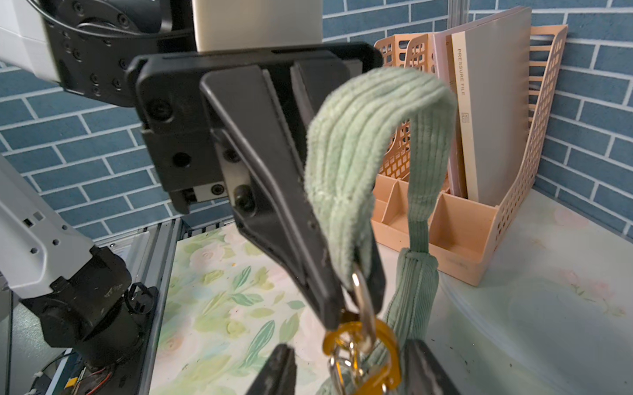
In the comparison between point x=555, y=118 and point x=72, y=337, the closer to the camera is point x=72, y=337.
In camera coordinates, point x=485, y=57 has a depth of 36.8 cm.
In camera coordinates, point x=584, y=361 has a depth of 31.5 cm.
Compared with point x=101, y=68, point x=604, y=72 is farther from the lens by 21.4 cm.
The distance separating point x=604, y=72 and point x=584, y=361 is roughly 39.4 cm.
Seen from the camera, point x=94, y=63 lies at a depth of 19.7 cm.
